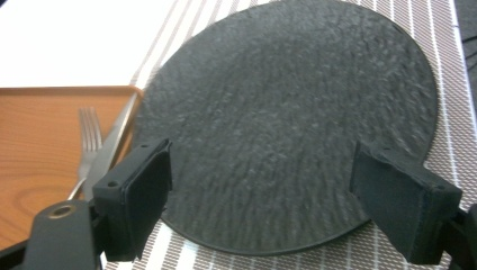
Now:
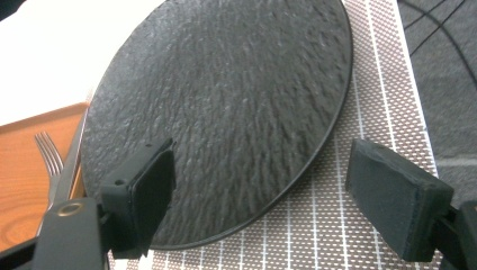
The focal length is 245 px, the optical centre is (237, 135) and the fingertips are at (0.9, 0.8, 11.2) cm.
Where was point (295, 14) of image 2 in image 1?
[375, 58]
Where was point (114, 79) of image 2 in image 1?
[173, 72]
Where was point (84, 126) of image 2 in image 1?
[133, 110]
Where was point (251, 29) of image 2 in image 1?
[325, 61]
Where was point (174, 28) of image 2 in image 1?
[243, 39]
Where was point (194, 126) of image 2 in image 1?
[257, 137]
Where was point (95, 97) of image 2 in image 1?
[151, 85]
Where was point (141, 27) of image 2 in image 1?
[209, 29]
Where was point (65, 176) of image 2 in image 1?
[103, 155]
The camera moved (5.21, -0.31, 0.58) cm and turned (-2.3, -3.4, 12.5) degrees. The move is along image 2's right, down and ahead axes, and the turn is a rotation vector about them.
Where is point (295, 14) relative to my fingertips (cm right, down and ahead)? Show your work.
In image 1: (375, 58)
Lens distortion: small
With the camera's turn undone = (375, 58) rotated by (2.3, 3.4, -12.5) degrees = (375, 13)
Parallax in x = 375 - 295 = 80 px
Pixels from centre = 375 - 237 = 138 px
Depth = (focal length * move right - pixels from centre * move ahead) / parallax = (245 * 5.21 - 138 * 0.58) / 80 = (1276.45 - 80.04) / 80 = 1196.41 / 80 = 15.0 cm
Right of the camera = (x - centre x) * depth / focal length = (295 - 237) * 15.0 / 245 = 3.6 cm
Down from the camera = (y - centre y) * depth / focal length = (14 - 135) * 15.0 / 245 = -7.4 cm
From the fingertips = (right, down, depth) - fingertips = (3.6, -7.4, 15.0) - (0.9, 0.8, 11.2) = (2.7, -8.2, 3.8) cm
If I closed now, would that point be between the fingertips? no
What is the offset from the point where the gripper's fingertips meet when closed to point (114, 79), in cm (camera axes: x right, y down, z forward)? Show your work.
In image 1: (173, 72)
Lens distortion: small
With the camera's turn undone = (173, 72) rotated by (2.3, 3.4, -12.5) degrees = (175, 76)
Parallax in x = 175 - 114 = 61 px
Pixels from centre = 175 - 237 = -62 px
Depth = (focal length * move right - pixels from centre * move ahead) / parallax = (245 * 5.21 - (-62) * 0.58) / 61 = (1276.45 - (-35.96)) / 61 = 1312.41 / 61 = 21.5 cm
Right of the camera: about -10.9 cm
Down from the camera: about -5.0 cm
From the fingertips = (right, down, depth) - fingertips = (-10.9, -5.0, 21.5) - (0.9, 0.8, 11.2) = (-11.8, -5.8, 10.3) cm
If I closed now, would that point be between the fingertips? no
